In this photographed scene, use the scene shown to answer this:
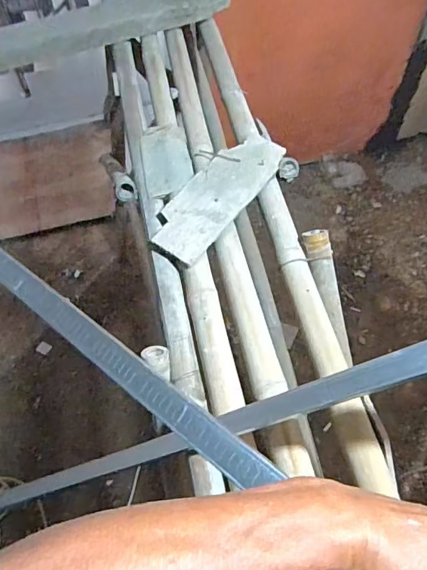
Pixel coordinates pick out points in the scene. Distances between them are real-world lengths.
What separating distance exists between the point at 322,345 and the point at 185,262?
11.36 inches

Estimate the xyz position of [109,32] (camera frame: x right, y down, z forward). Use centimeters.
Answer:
(-27.5, -66.8, 123.9)

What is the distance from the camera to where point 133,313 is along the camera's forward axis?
2746mm

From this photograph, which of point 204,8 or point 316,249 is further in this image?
point 204,8

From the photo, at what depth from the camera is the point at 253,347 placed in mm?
793

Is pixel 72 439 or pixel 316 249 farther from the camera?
pixel 72 439

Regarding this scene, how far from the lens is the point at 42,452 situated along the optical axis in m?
2.43

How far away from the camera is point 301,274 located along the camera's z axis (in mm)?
848

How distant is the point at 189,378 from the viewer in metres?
0.77

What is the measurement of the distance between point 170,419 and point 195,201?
0.62 meters

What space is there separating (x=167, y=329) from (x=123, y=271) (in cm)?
205.1

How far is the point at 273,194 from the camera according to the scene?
0.96 metres

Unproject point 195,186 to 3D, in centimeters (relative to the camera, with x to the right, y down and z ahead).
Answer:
(-3.8, -20.4, 96.9)

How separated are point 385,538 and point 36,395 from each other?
249.7 cm

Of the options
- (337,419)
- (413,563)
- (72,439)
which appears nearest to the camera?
(413,563)

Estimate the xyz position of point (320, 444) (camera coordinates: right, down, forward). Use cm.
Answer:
(16.8, 25.1, 73.3)

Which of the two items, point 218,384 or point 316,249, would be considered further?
point 316,249

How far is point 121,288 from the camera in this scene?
9.120 feet

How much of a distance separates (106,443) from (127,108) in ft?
6.22

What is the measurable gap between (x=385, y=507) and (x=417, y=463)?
2217 mm

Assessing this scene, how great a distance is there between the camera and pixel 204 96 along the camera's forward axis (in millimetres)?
1563

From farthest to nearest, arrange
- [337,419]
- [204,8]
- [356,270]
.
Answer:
1. [356,270]
2. [204,8]
3. [337,419]

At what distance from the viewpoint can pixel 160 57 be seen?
4.096 feet
